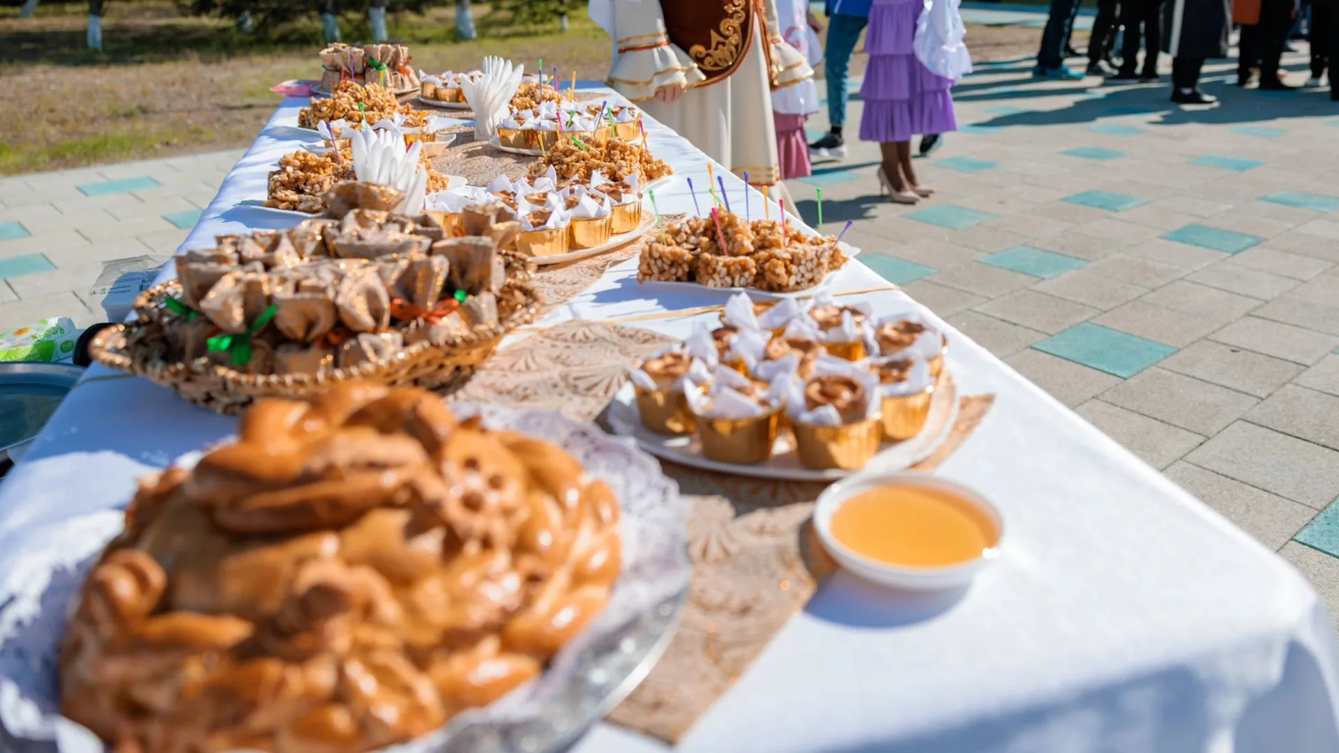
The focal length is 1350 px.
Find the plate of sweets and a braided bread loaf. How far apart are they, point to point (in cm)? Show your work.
Plate of sweets: pixel (793, 393), depth ≈ 97.3 cm
Braided bread loaf: pixel (337, 581), depth ≈ 72.6 cm
Difference across the image ≈ 28.5 cm
Depth difference = 97.3 - 72.6 = 24.7 cm
Straight-line distance = √(difference across the image² + depth difference²) = √(28.5² + 24.7²) = 37.7 cm
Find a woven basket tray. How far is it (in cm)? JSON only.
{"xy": [245, 386], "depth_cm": 103.2}
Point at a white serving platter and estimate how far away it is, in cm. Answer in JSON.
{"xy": [785, 443], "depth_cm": 101.7}
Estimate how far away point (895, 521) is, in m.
0.910
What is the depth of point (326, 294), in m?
1.059
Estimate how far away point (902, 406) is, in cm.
98.5
